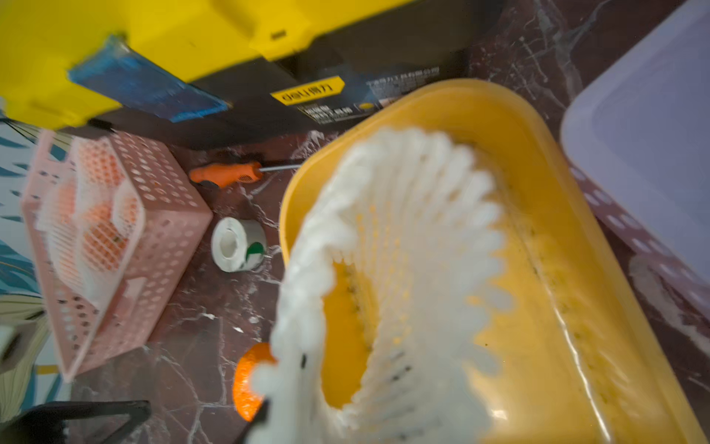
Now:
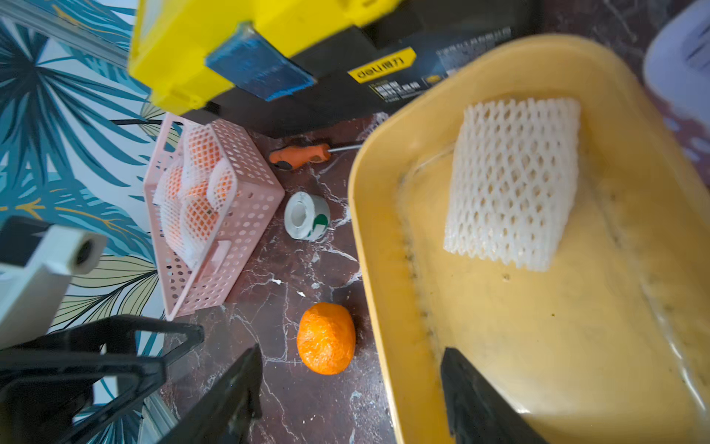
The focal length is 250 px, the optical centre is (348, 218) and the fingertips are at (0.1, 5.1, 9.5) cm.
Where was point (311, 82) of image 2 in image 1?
[224, 106]
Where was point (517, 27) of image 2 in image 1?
[445, 66]
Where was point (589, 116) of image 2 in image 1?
[511, 159]
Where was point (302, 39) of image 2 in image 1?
[200, 65]
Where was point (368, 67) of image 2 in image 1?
[293, 91]
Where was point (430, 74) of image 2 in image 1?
[363, 101]
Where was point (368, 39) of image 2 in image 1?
[284, 69]
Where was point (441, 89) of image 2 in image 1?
[372, 123]
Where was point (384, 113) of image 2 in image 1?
[319, 132]
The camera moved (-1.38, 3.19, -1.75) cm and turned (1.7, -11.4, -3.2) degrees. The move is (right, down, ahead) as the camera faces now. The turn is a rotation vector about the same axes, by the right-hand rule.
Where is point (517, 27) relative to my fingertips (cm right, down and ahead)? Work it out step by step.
In image 1: (445, 66)
Lens distortion: small
Corrected for the turn = (445, 66) rotated by (-1.7, 11.4, 3.2) degrees = (515, 68)
Parallax in y = 68 - 27 = 41 px
Pixels from centre = 68 - 218 = -150 px
Depth = (focal length · move down - pixels from centre · move ahead) / parallax = (250 · 3.19 - (-150) · (-1.75)) / 41 = (797.5 - 262.5) / 41 = 535 / 41 = 13.0 cm
Right of the camera ≈ 8.8 cm
Down from the camera ≈ -9.3 cm
From the fingertips = (right, down, depth) - fingertips = (8.8, -9.3, 13.0) - (0.1, 5.1, 9.5) = (8.7, -14.4, 3.5) cm
Between the fingers? no
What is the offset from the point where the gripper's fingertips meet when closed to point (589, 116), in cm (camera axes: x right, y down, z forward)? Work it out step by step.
In image 1: (511, 159)
Lens distortion: small
Corrected for the turn = (511, 159) rotated by (-1.7, 11.4, 3.2) degrees = (596, 169)
Parallax in y = 169 - 116 = 53 px
Pixels from centre = 169 - 218 = -49 px
Depth = (focal length · move down - pixels from centre · move ahead) / parallax = (250 · 3.19 - (-49) · (-1.75)) / 53 = (797.5 - 85.75) / 53 = 711.75 / 53 = 13.4 cm
Right of the camera ≈ 13.0 cm
Down from the camera ≈ -5.1 cm
From the fingertips = (right, down, depth) - fingertips = (13.0, -5.1, 13.4) - (0.1, 5.1, 9.5) = (12.9, -10.2, 3.9) cm
Between the fingers? no
